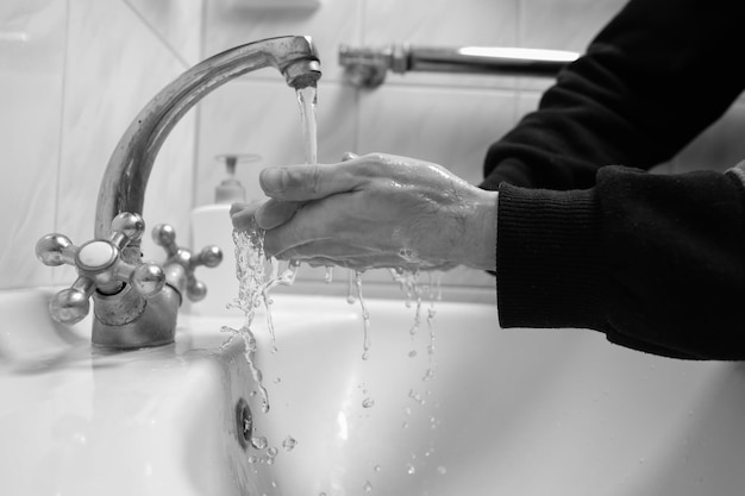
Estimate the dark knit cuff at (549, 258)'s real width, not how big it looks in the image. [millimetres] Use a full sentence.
Edge to edge, the dark knit cuff at (549, 258) spans 89 mm.

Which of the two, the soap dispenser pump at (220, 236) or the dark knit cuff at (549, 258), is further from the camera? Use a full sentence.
Between the soap dispenser pump at (220, 236) and the dark knit cuff at (549, 258), the object deeper in the scene is the soap dispenser pump.

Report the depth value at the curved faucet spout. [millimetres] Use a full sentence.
Judging by eye, the curved faucet spout is 679 mm from the camera.

